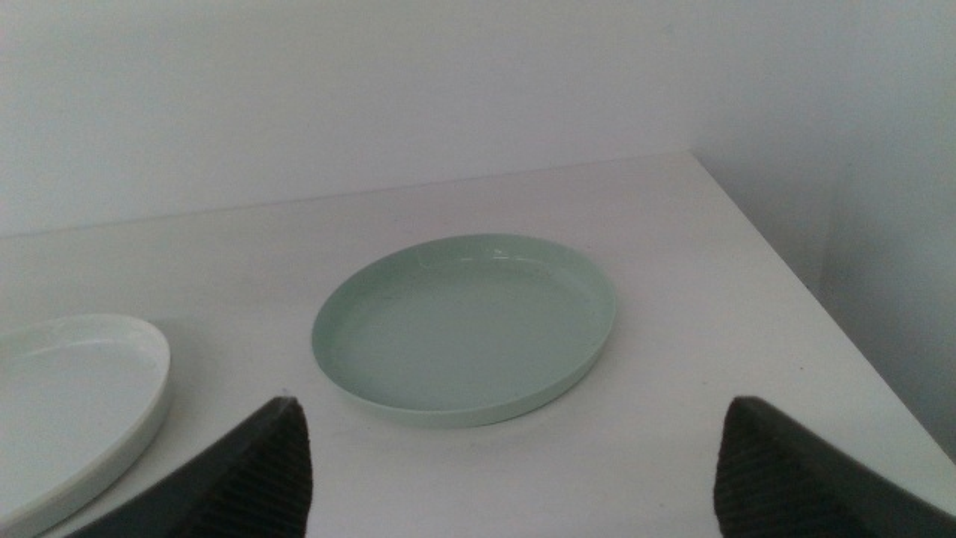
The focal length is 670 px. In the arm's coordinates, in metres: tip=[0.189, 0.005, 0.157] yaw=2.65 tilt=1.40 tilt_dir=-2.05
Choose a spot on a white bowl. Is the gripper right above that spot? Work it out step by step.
White bowl: at (67, 396)
Going straight down, the gripper lands: below the image
Offset right in the image ≈ -0.266 m
Offset up in the image ≈ 0.224 m
Image right, in the arm's axes = (cos(yaw), sin(yaw)) = (cos(2.65), sin(2.65)) = (-0.882, 0.472)
Image up, in the arm's axes = (-sin(yaw), cos(yaw)) = (-0.472, -0.882)
Move = offset right × image right + offset up × image up = -0.266 × (-0.882, 0.472) + 0.224 × (-0.472, -0.882) = (0.129, -0.323) m
New position = tip + move = (0.189, 0.005) + (0.129, -0.323) = (0.318, -0.318) m
Distance to move = √(0.129² + (-0.323)²) = 0.348 m
Lined up (within 0.02 m)? 0.348 ≥ 0.02, so no
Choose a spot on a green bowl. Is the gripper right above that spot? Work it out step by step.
Green bowl: at (466, 325)
Going straight down, the gripper lands: below the image
Offset right in the image ≈ -0.028 m
Offset up in the image ≈ 0.267 m
Image right, in the arm's axes = (cos(yaw), sin(yaw)) = (cos(2.65), sin(2.65)) = (-0.882, 0.472)
Image up, in the arm's axes = (-sin(yaw), cos(yaw)) = (-0.472, -0.882)
Move = offset right × image right + offset up × image up = -0.028 × (-0.882, 0.472) + 0.267 × (-0.472, -0.882) = (-0.101, -0.249) m
New position = tip + move = (0.189, 0.005) + (-0.101, -0.249) = (0.088, -0.244) m
Distance to move = √((-0.101)² + (-0.249)²) = 0.269 m
Lined up (within 0.02 m)? 0.269 ≥ 0.02, so no
